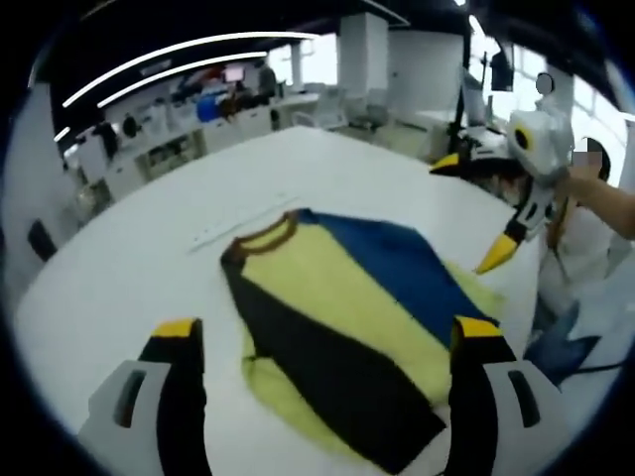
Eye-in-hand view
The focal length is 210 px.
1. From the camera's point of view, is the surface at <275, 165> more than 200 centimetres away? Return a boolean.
false
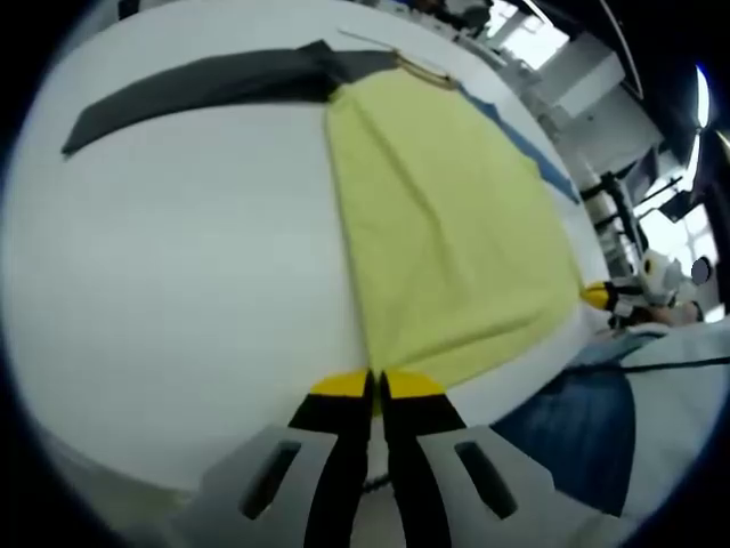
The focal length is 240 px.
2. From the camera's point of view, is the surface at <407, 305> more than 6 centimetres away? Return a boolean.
true
